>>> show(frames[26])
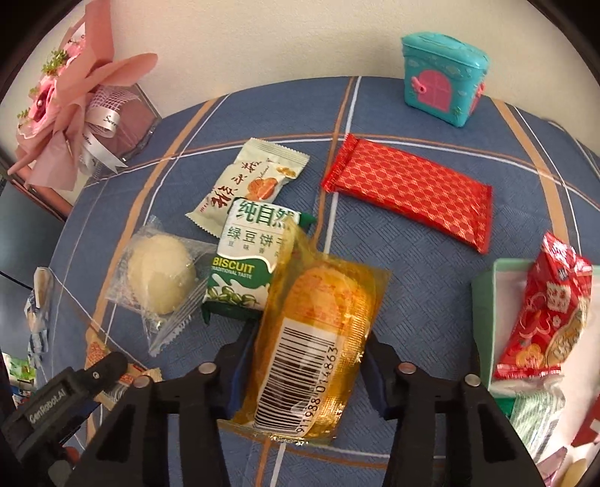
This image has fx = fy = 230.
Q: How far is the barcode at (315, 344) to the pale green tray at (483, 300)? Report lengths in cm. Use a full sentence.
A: The straight-line distance between the barcode at (315, 344) and the pale green tray at (483, 300) is 9.1 cm.
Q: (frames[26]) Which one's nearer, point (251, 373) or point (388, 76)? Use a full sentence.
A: Checking point (251, 373) against point (388, 76), the one with less depth is point (251, 373).
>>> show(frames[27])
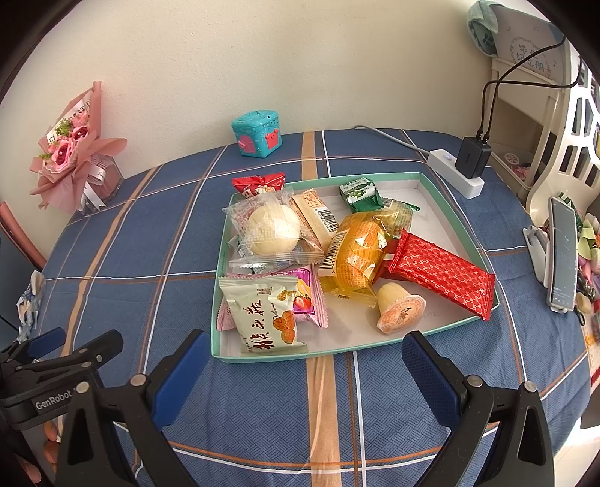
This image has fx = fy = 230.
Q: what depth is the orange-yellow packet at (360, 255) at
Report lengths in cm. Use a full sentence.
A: The orange-yellow packet at (360, 255) has a depth from the camera of 20.3 cm.
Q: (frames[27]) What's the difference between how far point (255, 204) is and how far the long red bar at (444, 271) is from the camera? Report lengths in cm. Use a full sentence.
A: Compared with the long red bar at (444, 271), point (255, 204) is farther from the lens by 3.4 cm.
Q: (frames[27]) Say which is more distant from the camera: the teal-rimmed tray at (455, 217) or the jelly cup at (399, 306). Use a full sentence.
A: In terms of distance to the camera, between the teal-rimmed tray at (455, 217) and the jelly cup at (399, 306) the larger belongs to the teal-rimmed tray.
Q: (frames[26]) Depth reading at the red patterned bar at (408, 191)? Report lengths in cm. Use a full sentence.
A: In camera coordinates, the red patterned bar at (408, 191) has a depth of 13.3 cm.
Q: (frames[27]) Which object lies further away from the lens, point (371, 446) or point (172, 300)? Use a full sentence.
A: As for point (371, 446) and point (172, 300), the farther away is point (172, 300).
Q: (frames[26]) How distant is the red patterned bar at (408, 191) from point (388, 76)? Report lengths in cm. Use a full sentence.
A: A string stretched from point (388, 76) to the red patterned bar at (408, 191) would measure 22.1 cm.
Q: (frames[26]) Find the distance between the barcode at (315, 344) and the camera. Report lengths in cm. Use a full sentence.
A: The estimated depth of the barcode at (315, 344) from the camera is 8.3 cm.
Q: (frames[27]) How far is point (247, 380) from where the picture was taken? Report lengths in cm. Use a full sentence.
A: The estimated depth of point (247, 380) from the camera is 19.5 cm.
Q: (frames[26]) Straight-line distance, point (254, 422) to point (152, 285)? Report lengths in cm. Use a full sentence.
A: The distance separating point (254, 422) and point (152, 285) is roughly 10.3 cm.
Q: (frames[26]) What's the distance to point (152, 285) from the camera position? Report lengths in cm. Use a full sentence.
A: The camera is separated from point (152, 285) by 12.3 cm.
